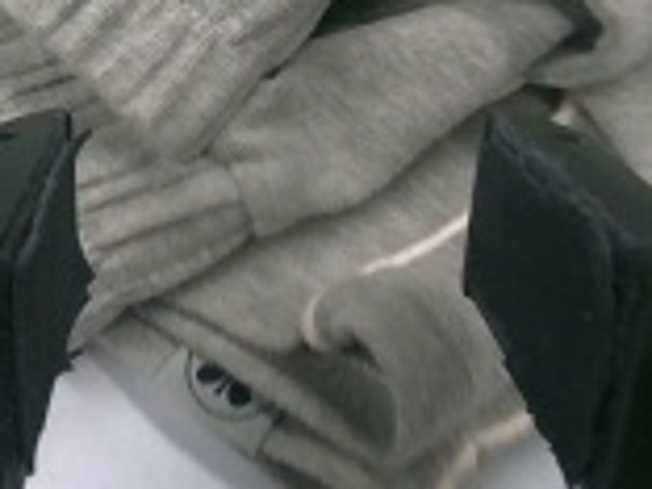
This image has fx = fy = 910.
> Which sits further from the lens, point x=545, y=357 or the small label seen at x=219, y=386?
the small label seen at x=219, y=386
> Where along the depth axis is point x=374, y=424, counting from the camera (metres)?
approx. 0.123 metres
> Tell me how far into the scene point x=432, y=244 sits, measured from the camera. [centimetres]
approx. 14.4 centimetres
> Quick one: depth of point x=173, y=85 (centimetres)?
approx. 12.6 centimetres
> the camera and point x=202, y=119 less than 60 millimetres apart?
no
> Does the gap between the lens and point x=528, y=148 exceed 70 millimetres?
yes
